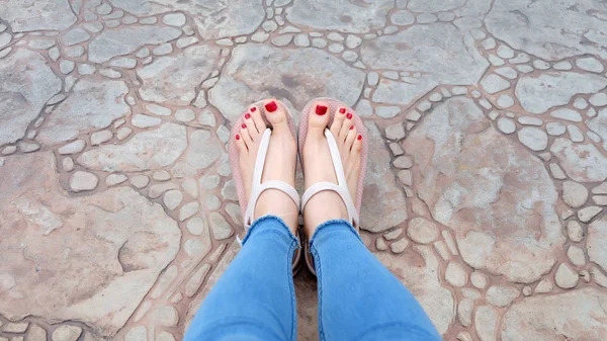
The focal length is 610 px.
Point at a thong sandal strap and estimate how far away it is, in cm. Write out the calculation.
Position in the image: (333, 186)
Edges: (325, 130), (352, 225)
Size in pixels = √((352 - 325)² + (225 - 130)²) = 99 px
Physical size ≈ 13.3 cm
Depth = focal length × physical size / size in pixels = 610 × 13.3 / 99 = 81.9 cm
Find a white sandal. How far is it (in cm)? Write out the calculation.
Position in the image: (336, 165)
Edges: (314, 272), (332, 98)
Size in pixels = √((332 - 314)² + (272 - 98)²) = 175 px
Physical size ≈ 23.5 cm
Depth = focal length × physical size / size in pixels = 610 × 23.5 / 175 = 81.9 cm
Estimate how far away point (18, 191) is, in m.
0.88
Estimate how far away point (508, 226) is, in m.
0.84
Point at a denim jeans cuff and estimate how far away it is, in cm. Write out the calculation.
Position in the image: (268, 220)
Edges: (251, 226), (298, 239)
Size in pixels = √((298 - 251)² + (239 - 226)²) = 49 px
Physical size ≈ 6.1 cm
Depth = focal length × physical size / size in pixels = 610 × 6.1 / 49 = 75.9 cm
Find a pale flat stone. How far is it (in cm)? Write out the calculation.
Position in the image: (485, 190)
Edges: (428, 113), (543, 271)
Size in pixels = √((543 - 428)² + (271 - 113)²) = 195 px
Physical size ≈ 28.3 cm
Depth = focal length × physical size / size in pixels = 610 × 28.3 / 195 = 88.5 cm
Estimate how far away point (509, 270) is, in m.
0.80
